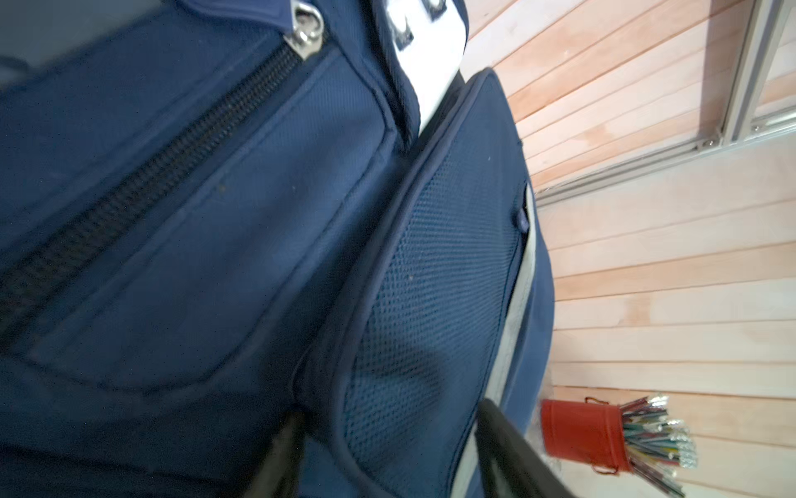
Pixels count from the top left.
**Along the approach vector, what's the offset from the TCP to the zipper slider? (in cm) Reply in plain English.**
Along the tool axis, the zipper slider sits beyond the tool tip by 4.7 cm.

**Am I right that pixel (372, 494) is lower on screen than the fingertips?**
Yes.

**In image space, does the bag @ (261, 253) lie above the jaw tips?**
Yes.

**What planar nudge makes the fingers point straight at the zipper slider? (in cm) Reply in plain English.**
To center the zipper slider on the tool axis, the gripper moves 2.6 cm to the left and 10.5 cm up.

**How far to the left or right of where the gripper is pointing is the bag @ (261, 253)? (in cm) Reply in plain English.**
The left/right gap between the gripper fingers and the bag measures 3.3 cm to the left.

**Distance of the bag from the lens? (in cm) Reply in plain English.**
The distance from the camera to the bag is 7.3 cm.

